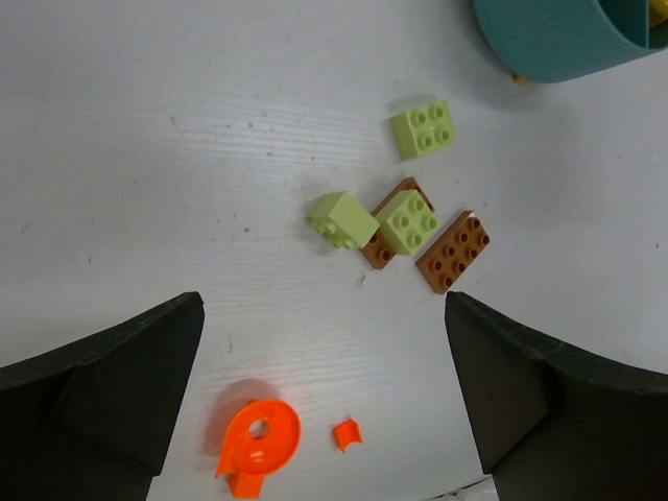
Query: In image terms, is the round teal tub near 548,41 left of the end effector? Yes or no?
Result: No.
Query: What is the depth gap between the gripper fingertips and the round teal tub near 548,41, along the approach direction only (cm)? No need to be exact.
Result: ~20 cm.
